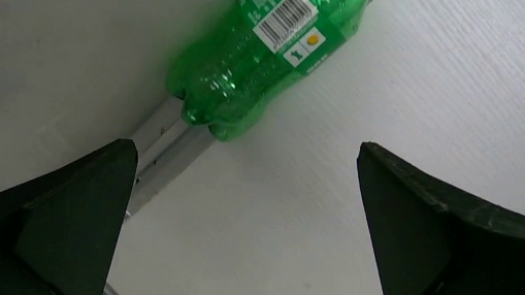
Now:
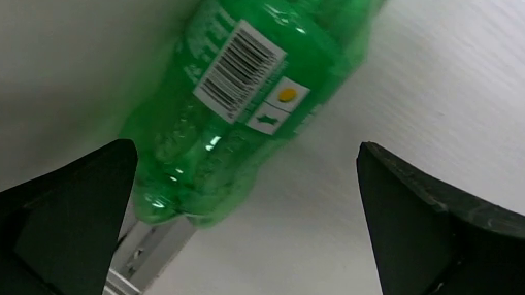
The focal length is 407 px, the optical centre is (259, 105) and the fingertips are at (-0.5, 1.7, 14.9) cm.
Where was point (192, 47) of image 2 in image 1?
[256, 2]
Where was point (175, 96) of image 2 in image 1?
[236, 32]
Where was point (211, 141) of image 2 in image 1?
[257, 61]
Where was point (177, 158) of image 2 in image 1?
[224, 73]
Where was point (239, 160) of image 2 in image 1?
[269, 82]
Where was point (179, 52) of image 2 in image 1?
[242, 5]
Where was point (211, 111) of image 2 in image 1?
[262, 43]
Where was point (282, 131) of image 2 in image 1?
[302, 66]
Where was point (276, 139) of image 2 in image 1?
[297, 72]
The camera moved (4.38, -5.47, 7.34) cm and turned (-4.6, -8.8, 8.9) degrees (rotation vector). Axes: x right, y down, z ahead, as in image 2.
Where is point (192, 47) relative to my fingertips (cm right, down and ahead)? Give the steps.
In image 1: (256, 2)
Lens distortion: small
Corrected for the turn = (256, 2) rotated by (4.6, 8.8, -8.9) degrees = (300, -38)
Shift in x = 300 - 192 = 108 px
Pixels from centre = 300 - 259 = 41 px
Depth = (focal length * move right - pixels from centre * move ahead) / shift = (407 * 4.38 - 41 * 7.34) / 108 = (1782.66 - 300.94) / 108 = 1481.72 / 108 = 13.7 cm
Right of the camera = (x - centre x) * depth / focal length = (192 - 259) * 13.7 / 407 = -2.3 cm
Down from the camera = (y - centre y) * depth / focal length = (47 - 105) * 13.7 / 407 = -2.0 cm
From the fingertips = (right, down, depth) - fingertips = (-2.3, -2.0, 13.7) - (-0.5, 1.7, 14.9) = (-1.8, -3.7, -1.2) cm
Between the fingers? no
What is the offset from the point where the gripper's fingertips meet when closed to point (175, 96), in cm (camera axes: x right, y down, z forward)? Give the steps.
In image 1: (236, 32)
Lens distortion: small
Corrected for the turn = (236, 32) rotated by (4.6, 8.8, -8.9) degrees = (285, -3)
Shift in x = 285 - 175 = 110 px
Pixels from centre = 285 - 259 = 26 px
Depth = (focal length * move right - pixels from centre * move ahead) / shift = (407 * 4.38 - 26 * 7.34) / 110 = (1782.66 - 190.84) / 110 = 1591.82 / 110 = 14.5 cm
Right of the camera = (x - centre x) * depth / focal length = (175 - 259) * 14.5 / 407 = -3.0 cm
Down from the camera = (y - centre y) * depth / focal length = (96 - 105) * 14.5 / 407 = -0.3 cm
From the fingertips = (right, down, depth) - fingertips = (-3.0, -0.3, 14.5) - (-0.5, 1.7, 14.9) = (-2.5, -2.0, -0.4) cm
Between the fingers? maybe
